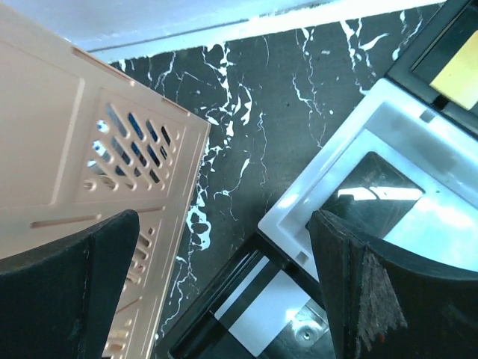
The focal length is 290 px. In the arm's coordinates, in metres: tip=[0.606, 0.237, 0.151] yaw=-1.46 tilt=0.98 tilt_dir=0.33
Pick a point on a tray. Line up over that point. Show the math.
Tray: at (351, 161)
Where the gripper would land: (269, 208)
Gap right in the image ~ 0.071 m
Gap up in the image ~ 0.040 m
Image right, in the arm's axes = (cos(yaw), sin(yaw)) = (cos(-1.46), sin(-1.46)) = (0.111, -0.994)
Image up, in the arm's axes = (-sin(yaw), cos(yaw)) = (0.994, 0.111)
Move = gap right * image right + gap up * image up = 0.071 * (0.111, -0.994) + 0.040 * (0.994, 0.111) = (0.048, -0.066) m
Target = tip + move = (0.606, 0.237) + (0.048, -0.066) = (0.654, 0.171) m
Length of the move = sqrt(0.048**2 + (-0.066)**2) = 0.082 m
Already lined up (within 0.02 m)? 0.082 >= 0.02, so no
